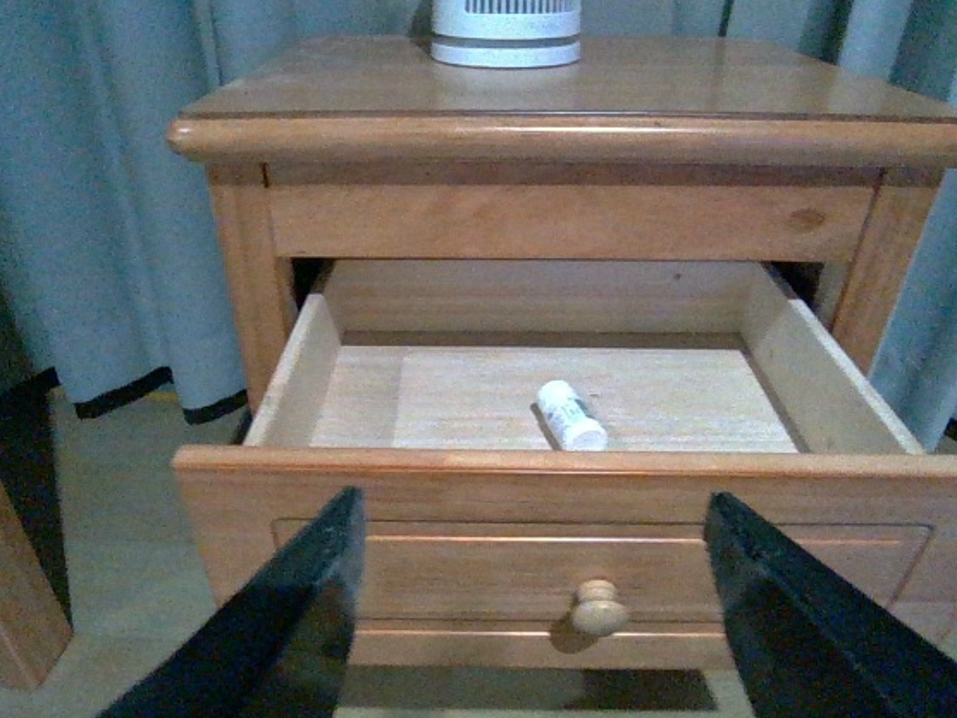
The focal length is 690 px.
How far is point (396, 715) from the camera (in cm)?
59.1
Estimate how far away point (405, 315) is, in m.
0.532
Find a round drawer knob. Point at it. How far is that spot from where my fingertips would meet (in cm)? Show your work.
Where the fingertips would meet: at (529, 516), depth ≈ 10.2 cm
Round drawer knob: at (598, 615), depth ≈ 31.5 cm
Forward = object depth - fingertip depth = 31.5 - 10.2 = 21.3 cm
Right of the fingertips ≈ 5.0 cm
Down from the fingertips ≈ 9.1 cm
Distance = √(forward² + right² + down²) = √(21.3² + 5.0² + 9.1²) = 23.7 cm
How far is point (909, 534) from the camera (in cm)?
29.7
